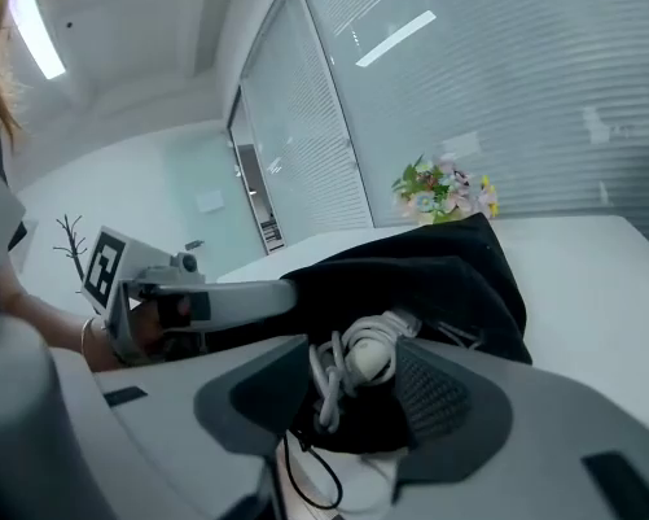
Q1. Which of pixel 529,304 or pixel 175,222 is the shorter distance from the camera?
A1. pixel 529,304

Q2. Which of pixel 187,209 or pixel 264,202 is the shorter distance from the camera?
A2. pixel 187,209

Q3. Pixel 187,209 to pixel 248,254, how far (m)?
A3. 0.90

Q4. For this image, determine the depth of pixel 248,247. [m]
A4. 2.40

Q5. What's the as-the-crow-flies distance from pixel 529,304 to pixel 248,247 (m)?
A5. 2.56

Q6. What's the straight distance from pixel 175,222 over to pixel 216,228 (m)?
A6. 0.48

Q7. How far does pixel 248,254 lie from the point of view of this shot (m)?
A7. 2.41

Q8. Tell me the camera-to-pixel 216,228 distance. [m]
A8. 2.20

